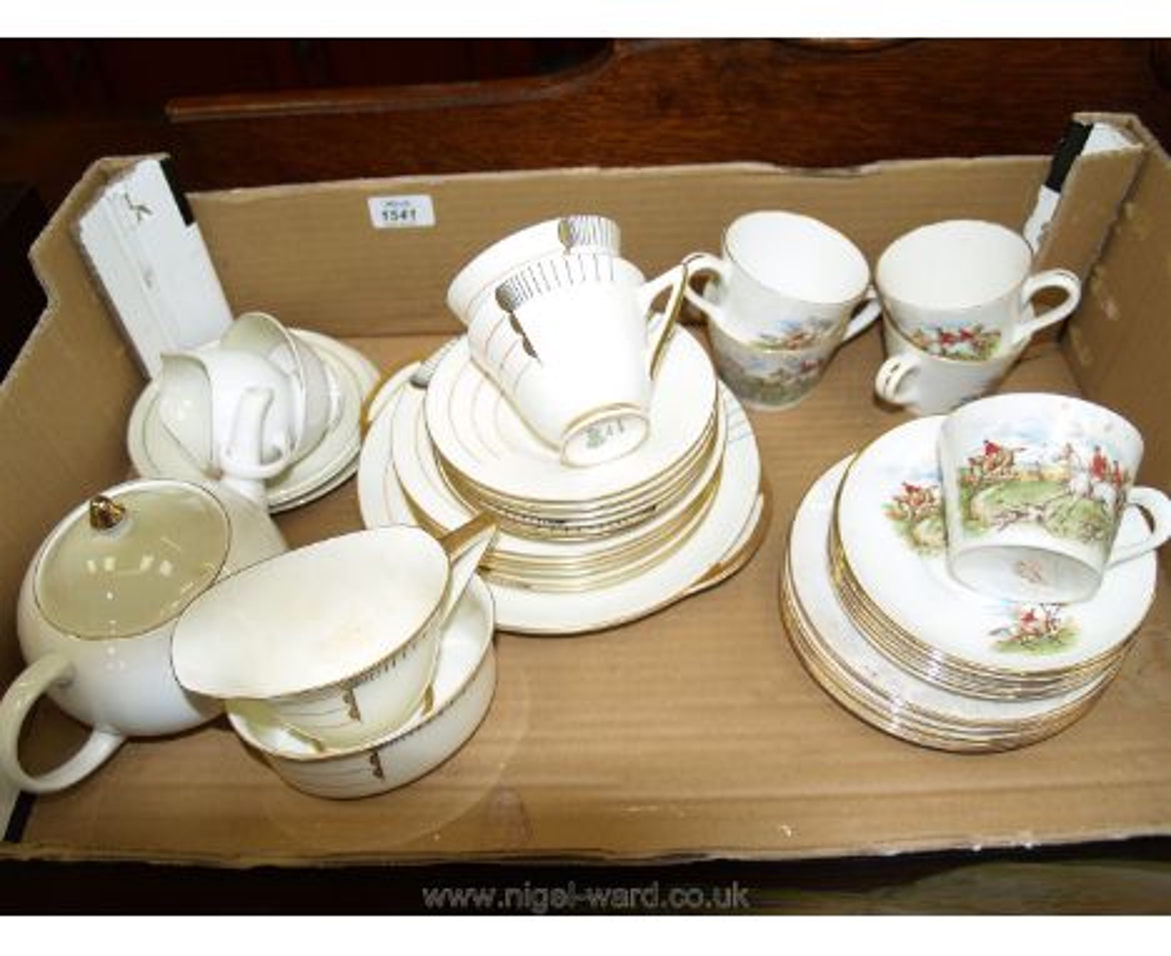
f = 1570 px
Input: What is the length of the cup handle at (666,314) at its widest or tallest, whichever is longer?
Output: Approximately 2.4 inches.
Input: Measure the width of the cup handle at (666,314) from the image.
Output: Approximately 0.8 inches.
Input: Edge to edge, how wide is the white plate at (609,599)?
Output: Approximately 8.1 inches.
Input: How far does the teapot lid at (131,559) lie from the point of view of this shot?
Output: Approximately 31.6 inches.
